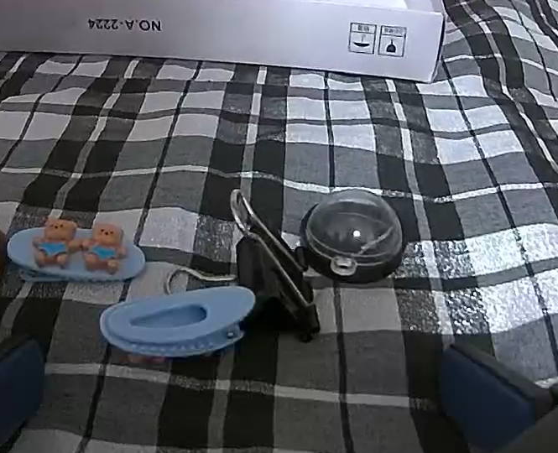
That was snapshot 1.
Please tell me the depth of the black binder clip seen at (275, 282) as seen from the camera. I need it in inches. 6.8 inches
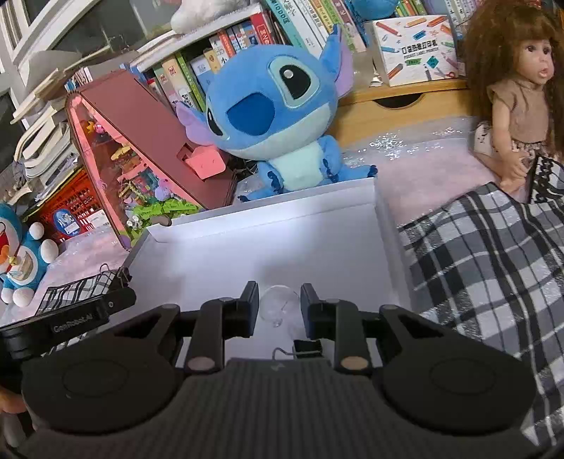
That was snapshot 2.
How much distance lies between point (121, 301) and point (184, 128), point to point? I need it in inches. 9.6 inches
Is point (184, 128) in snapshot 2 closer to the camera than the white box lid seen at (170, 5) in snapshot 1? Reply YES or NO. NO
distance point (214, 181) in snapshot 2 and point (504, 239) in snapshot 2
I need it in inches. 13.5 inches
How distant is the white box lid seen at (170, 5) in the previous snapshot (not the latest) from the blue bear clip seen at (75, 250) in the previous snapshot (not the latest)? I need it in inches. 6.1 inches
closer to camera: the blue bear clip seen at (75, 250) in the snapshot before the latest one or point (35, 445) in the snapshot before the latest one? point (35, 445) in the snapshot before the latest one
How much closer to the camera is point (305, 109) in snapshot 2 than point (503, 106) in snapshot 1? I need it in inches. 1.7 inches
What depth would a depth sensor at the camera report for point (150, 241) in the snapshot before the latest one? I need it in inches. 7.4 inches
